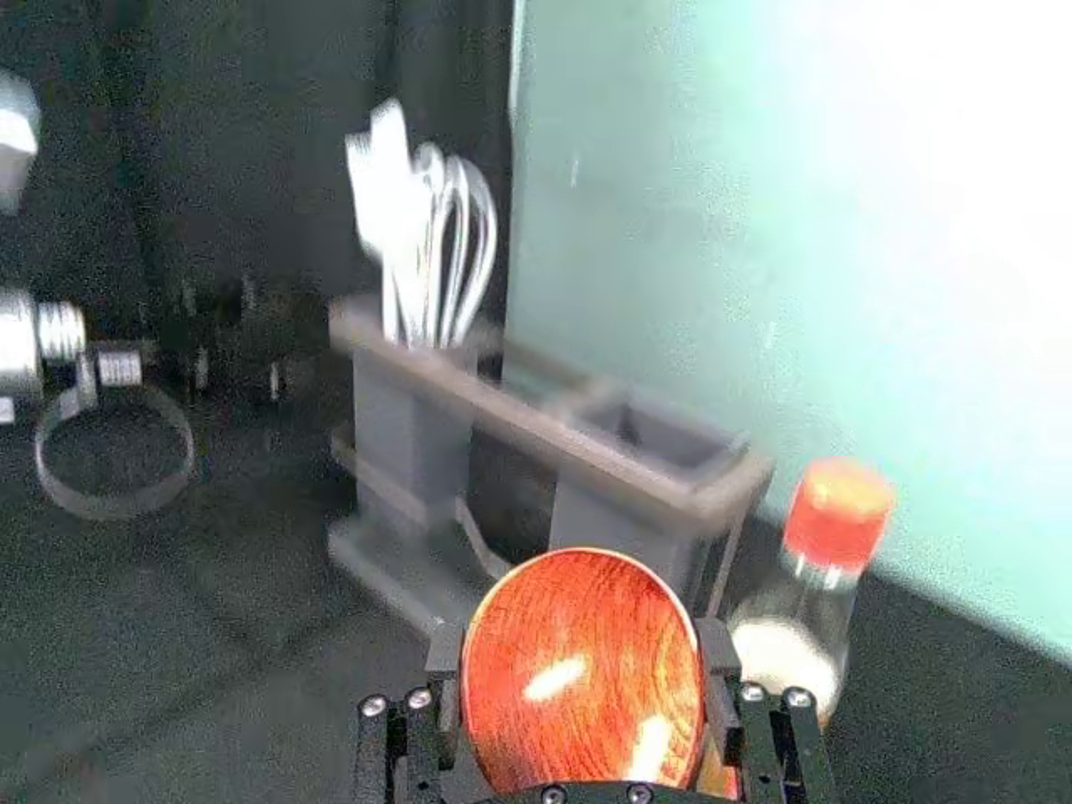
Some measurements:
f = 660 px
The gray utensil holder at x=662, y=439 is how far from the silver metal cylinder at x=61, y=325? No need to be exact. 348 millimetres
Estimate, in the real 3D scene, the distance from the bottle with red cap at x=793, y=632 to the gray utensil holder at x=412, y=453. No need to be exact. 201 millimetres
